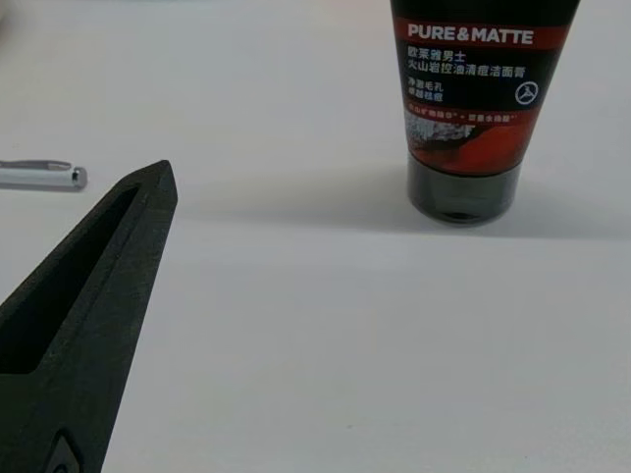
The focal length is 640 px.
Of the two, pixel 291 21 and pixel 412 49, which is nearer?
pixel 412 49

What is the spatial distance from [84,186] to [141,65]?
12.7 cm

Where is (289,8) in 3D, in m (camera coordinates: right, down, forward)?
(-0.019, -0.172, 0.475)

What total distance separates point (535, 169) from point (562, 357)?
4.79 inches

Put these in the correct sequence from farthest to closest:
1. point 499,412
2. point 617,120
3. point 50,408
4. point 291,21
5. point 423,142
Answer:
point 291,21
point 617,120
point 423,142
point 499,412
point 50,408

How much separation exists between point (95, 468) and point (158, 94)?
12.65 inches

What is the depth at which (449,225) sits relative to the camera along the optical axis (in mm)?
297

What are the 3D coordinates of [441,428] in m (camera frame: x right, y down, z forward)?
(0.043, 0.066, 0.219)

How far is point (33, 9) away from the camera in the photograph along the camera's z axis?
0.478 metres

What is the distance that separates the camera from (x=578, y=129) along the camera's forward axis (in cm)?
35.8

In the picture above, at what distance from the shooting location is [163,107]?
371 mm

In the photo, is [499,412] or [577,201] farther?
[577,201]

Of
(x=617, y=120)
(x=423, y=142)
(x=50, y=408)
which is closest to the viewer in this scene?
(x=50, y=408)

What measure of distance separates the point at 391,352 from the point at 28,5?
41.6 cm

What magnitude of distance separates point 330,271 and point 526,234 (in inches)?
3.70

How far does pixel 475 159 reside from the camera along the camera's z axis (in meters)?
0.269

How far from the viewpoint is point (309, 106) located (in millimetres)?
372

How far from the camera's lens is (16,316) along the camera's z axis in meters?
0.087

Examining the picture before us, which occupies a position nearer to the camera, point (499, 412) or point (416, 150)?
point (499, 412)

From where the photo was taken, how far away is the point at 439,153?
27.3cm

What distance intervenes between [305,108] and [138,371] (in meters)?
0.193

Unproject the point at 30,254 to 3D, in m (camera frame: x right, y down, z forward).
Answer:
(-0.129, 0.008, 0.281)

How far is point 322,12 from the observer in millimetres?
472
